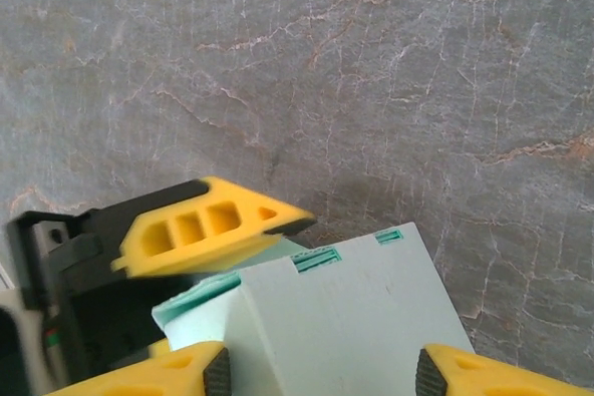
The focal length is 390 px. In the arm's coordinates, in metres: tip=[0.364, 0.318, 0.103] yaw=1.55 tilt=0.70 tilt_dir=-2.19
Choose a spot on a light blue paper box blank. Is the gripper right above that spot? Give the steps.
Light blue paper box blank: at (324, 328)
Spot straight below the gripper: (378, 327)
Gap right in the picture ≈ -0.007 m
Gap up in the picture ≈ 0.005 m
Picture right, in the arm's axes = (cos(yaw), sin(yaw)) = (cos(1.55), sin(1.55)) = (0.021, 1.000)
Picture up, in the arm's axes = (-sin(yaw), cos(yaw)) = (-1.000, 0.021)
Move = gap right * picture right + gap up * picture up = -0.007 * (0.021, 1.000) + 0.005 * (-1.000, 0.021) = (-0.005, -0.007) m
Target = tip + move = (0.364, 0.318) + (-0.005, -0.007) = (0.359, 0.311) m
Distance to move = sqrt((-0.005)^2 + (-0.007)^2) = 0.009 m
Lined up (within 0.02 m)? 0.009 < 0.02, so yes
